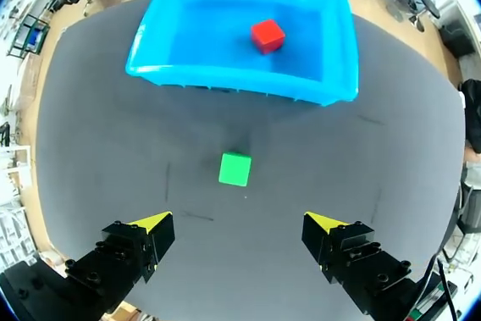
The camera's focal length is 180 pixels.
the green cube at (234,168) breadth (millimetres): 32
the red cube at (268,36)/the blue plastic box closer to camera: red cube
